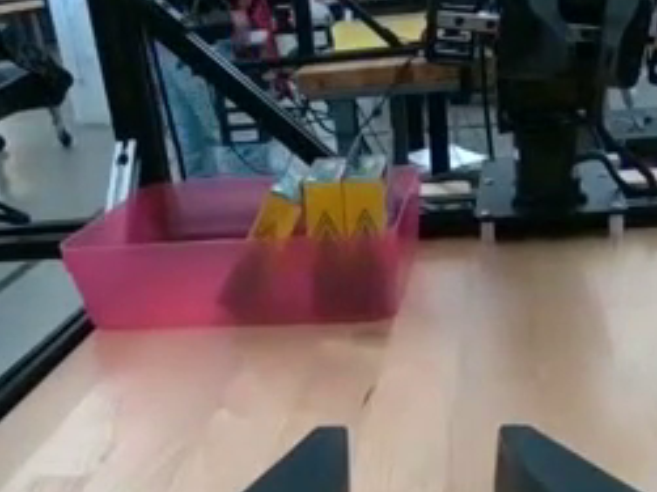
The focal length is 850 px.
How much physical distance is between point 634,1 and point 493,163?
0.345 meters

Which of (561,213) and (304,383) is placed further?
(561,213)

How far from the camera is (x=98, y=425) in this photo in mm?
506

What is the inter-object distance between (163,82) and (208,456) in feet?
1.430

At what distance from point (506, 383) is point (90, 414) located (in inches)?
9.95

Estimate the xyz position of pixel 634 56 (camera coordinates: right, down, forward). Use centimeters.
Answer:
(19.5, -12.0, 54.7)

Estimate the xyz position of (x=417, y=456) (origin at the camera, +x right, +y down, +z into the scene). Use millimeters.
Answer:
(46, 108, 430)

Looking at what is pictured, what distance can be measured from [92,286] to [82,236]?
0.146 ft

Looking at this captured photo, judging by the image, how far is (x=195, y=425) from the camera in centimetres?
49.1

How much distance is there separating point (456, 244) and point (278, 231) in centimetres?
20.2

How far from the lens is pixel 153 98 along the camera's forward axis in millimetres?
776

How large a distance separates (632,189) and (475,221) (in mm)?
142

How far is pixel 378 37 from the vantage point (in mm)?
2247

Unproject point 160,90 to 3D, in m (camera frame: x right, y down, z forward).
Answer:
(-0.150, -0.139, 0.787)

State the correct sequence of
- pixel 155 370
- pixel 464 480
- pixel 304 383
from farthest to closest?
pixel 155 370, pixel 304 383, pixel 464 480

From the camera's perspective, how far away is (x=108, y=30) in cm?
75.5

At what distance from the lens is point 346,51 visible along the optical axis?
2.149 metres

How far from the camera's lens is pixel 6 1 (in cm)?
530.0

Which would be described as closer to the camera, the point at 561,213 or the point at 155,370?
the point at 155,370

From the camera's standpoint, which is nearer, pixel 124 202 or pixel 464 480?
pixel 464 480

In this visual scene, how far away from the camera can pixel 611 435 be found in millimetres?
426

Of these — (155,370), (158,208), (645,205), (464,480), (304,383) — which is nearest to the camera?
(464,480)

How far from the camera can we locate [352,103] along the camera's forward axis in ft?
6.795
